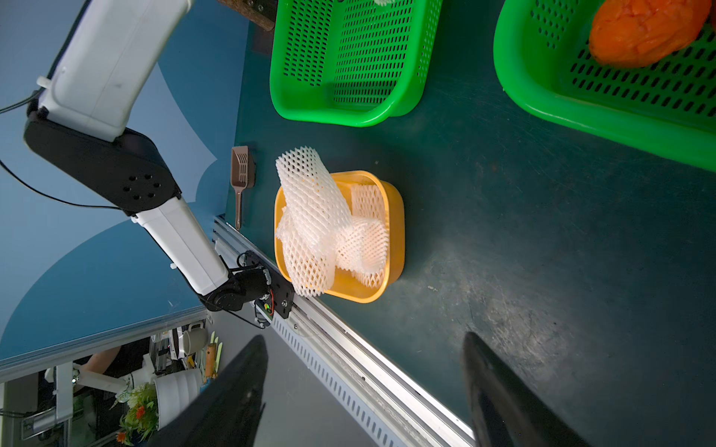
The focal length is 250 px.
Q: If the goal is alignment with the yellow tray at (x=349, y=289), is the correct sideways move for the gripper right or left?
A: left
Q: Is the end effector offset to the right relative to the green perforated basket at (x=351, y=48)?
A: Yes.
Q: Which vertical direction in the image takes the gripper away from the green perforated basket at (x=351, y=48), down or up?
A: down
